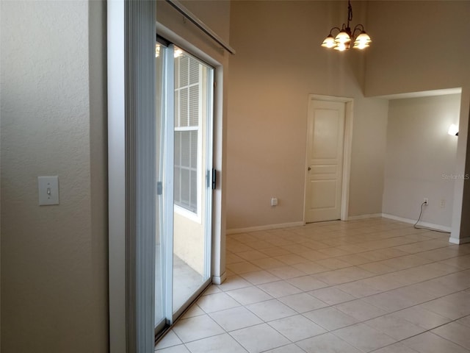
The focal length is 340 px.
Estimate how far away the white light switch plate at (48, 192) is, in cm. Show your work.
Edge pixels: (48, 175), (48, 205)
Physical span ≈ 12.0 cm
Span in the image = 205 - 175 = 30 px
Depth = focal length · physical span / span in the image = 340 · 12.0 / 30 = 136.0 cm
